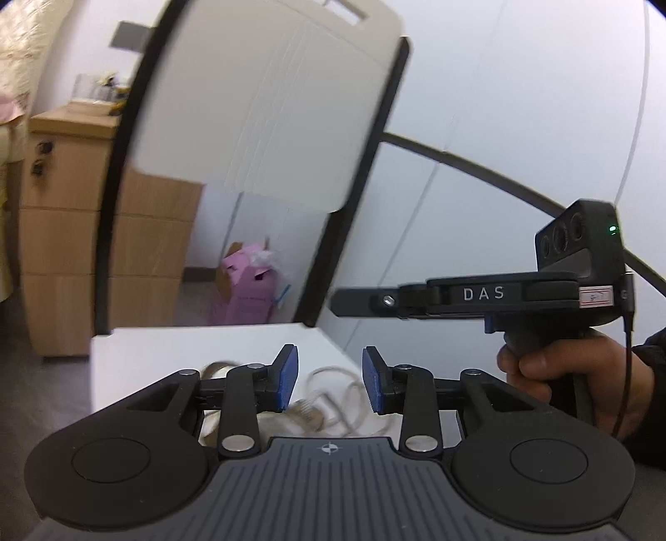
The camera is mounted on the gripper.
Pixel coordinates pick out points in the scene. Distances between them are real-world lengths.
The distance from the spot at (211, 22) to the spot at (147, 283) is 22.8 inches.
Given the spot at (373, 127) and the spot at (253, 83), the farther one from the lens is the spot at (373, 127).
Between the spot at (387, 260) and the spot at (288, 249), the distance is 13.9 inches.
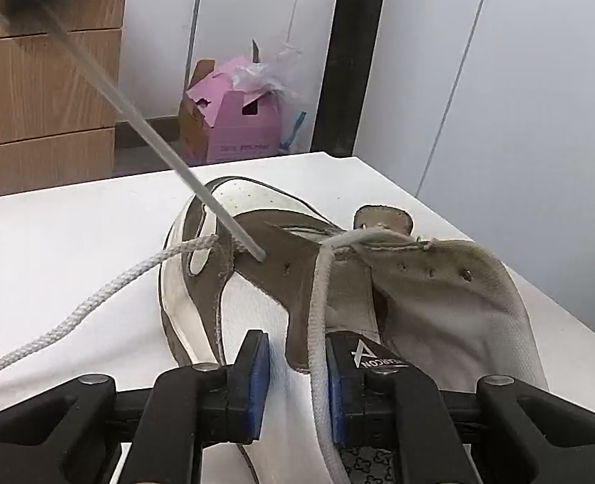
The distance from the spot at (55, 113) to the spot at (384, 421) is 25.9 inches.
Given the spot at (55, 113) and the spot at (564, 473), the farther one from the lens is the spot at (55, 113).
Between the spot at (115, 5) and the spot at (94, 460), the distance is 25.1 inches.
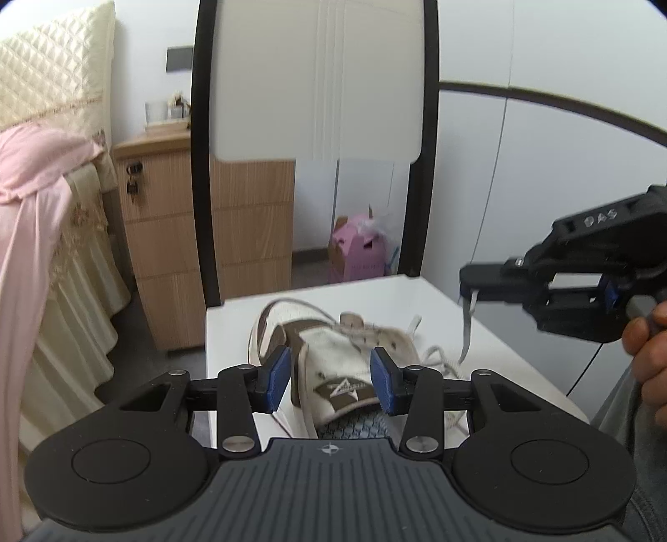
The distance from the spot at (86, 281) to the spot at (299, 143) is 21.3 inches.
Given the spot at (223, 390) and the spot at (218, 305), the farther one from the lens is the spot at (218, 305).
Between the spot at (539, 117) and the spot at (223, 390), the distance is 24.7 inches.
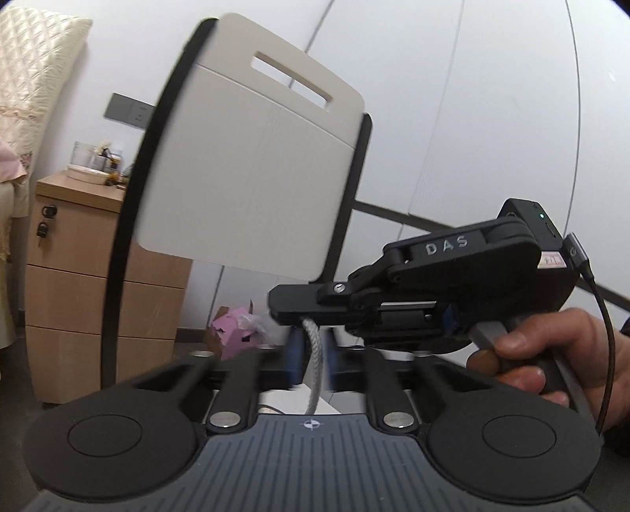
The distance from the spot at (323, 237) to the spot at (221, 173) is 7.8 inches.
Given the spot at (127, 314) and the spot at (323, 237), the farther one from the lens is the spot at (127, 314).
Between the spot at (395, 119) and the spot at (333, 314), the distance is 28.5 inches.
